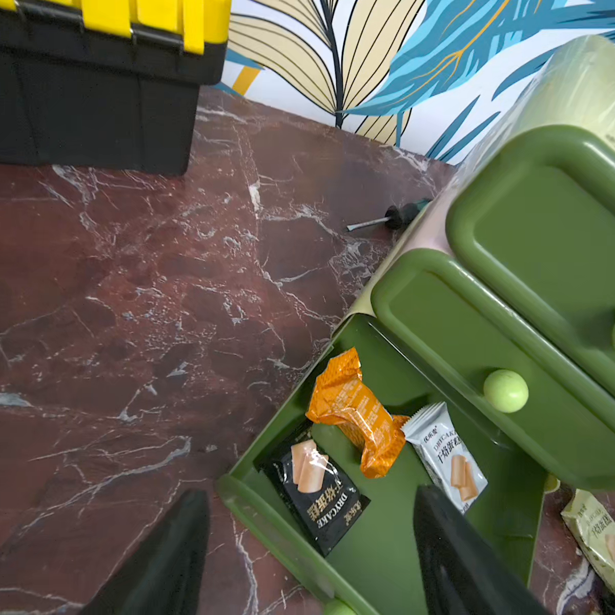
Query: Making a two-panel strip of the pale green packet at (610, 554) and the orange packet at (344, 404) arranged as they are in the photo, which panel goes on the right, the pale green packet at (610, 554) or the orange packet at (344, 404)?
A: the pale green packet
B: the orange packet
Result: A
Query: Measuring horizontal pixel position from the image's left edge, is the orange packet at (344, 404) farther from that edge than the pale green packet at (610, 554)?
A: no
B: yes
Result: A
